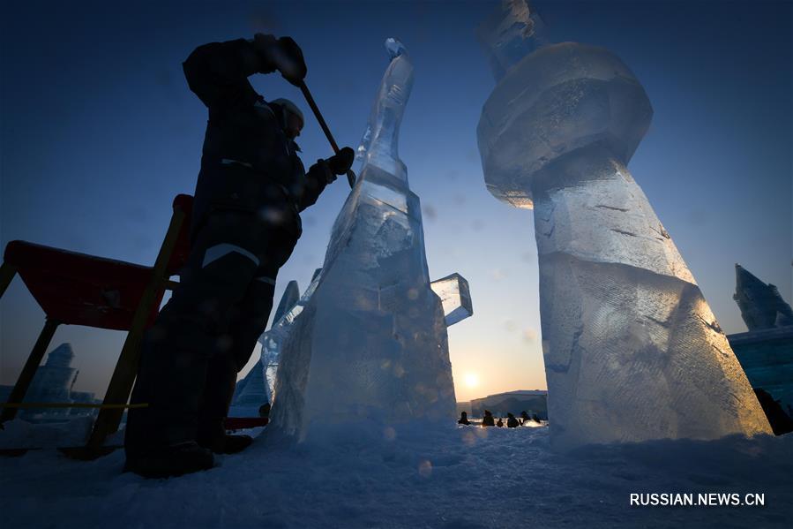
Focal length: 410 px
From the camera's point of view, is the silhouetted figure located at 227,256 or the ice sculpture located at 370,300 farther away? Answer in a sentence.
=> Looking at the ice sculpture located at 370,300 and the silhouetted figure located at 227,256, the one further back is the ice sculpture.
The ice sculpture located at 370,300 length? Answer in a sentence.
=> Along its longest axis, the ice sculpture located at 370,300 measures 6.1ft.
